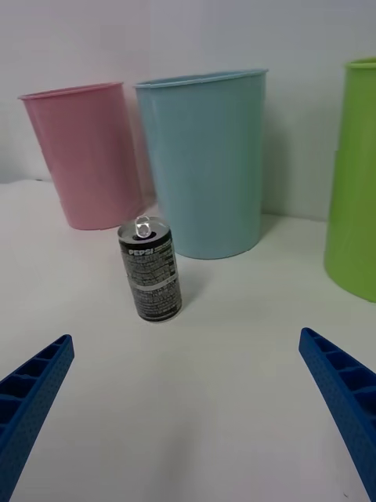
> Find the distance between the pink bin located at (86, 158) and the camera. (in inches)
Depth: 19.0 inches.
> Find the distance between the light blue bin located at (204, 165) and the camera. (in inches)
Depth: 14.2 inches.
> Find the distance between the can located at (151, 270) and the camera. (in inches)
Depth: 11.8 inches.
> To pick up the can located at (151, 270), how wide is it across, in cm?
My estimate is 5.1 centimeters.
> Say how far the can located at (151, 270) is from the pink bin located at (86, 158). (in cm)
Roughly 27.5 centimeters in a straight line.
